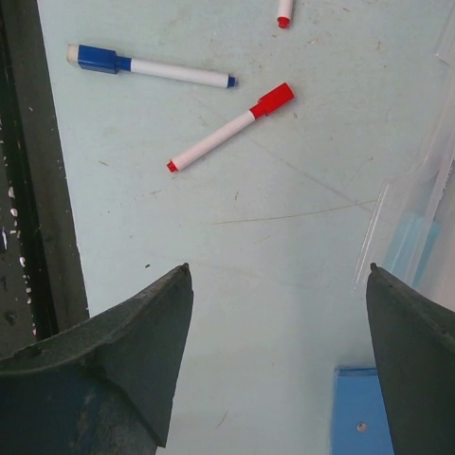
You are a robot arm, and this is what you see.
### Suppose the camera faces due south. Is the blue-capped marker near [97, 59] on the east or west side of the red-capped marker near [278, 97]?
east

### Wedging a spacer between the red-capped marker near [278, 97] and the blue-capped marker near [97, 59], should it be placed just right or left of the blue-capped marker near [97, 59] in the image?
right

